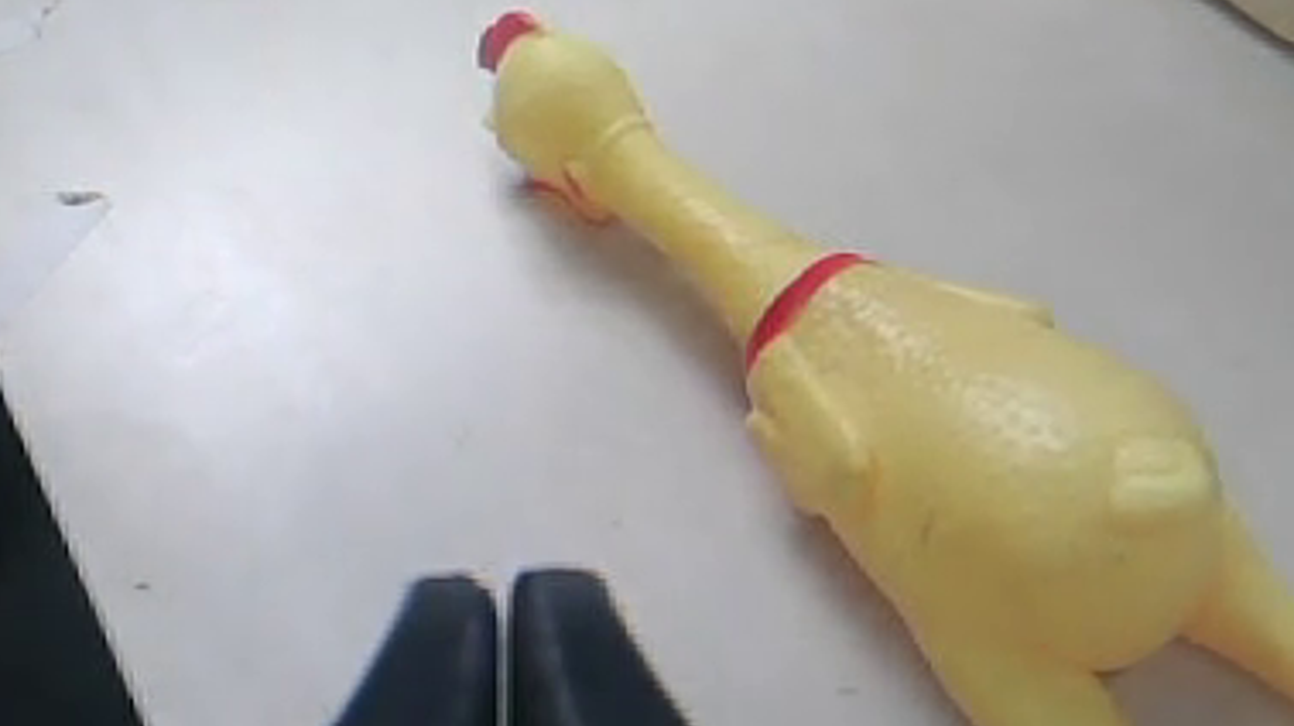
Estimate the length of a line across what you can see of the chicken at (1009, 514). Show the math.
Actual size ≈ 8.3 cm
Opposite edges: (898, 610), (1157, 387)
Apparent size = √((1157 - 898)² + (610 - 387)²) = 342 px
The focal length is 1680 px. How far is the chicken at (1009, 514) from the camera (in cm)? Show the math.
Depth = focal length × actual size / apparent size = 1680 × 8.3 / 342 = 40.8 cm
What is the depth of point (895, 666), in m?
0.440
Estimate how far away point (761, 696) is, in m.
0.437
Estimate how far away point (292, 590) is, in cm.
46.9
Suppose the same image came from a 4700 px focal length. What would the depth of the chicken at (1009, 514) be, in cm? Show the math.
Depth = focal length × actual size / apparent size = 4700 × 8.3 / 342 = 114.1 cm
